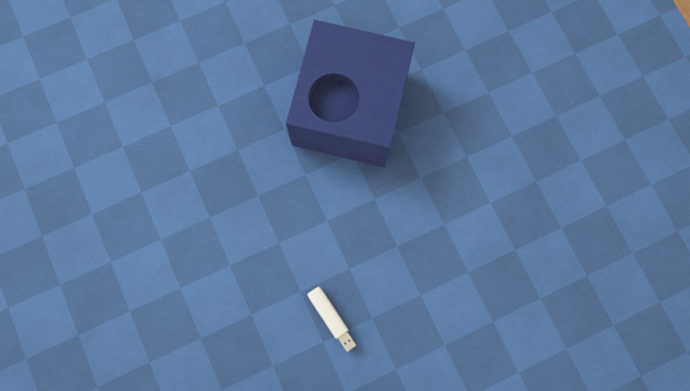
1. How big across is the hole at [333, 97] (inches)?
1.4 in
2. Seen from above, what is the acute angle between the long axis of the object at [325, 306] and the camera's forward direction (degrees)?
37 deg
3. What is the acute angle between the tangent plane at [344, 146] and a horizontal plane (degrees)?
90 deg
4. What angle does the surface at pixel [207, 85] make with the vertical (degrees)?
90 deg
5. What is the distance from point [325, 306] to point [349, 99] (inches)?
6.0 in
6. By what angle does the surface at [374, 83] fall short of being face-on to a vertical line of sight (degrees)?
0 deg
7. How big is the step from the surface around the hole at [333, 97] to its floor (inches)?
0.5 in
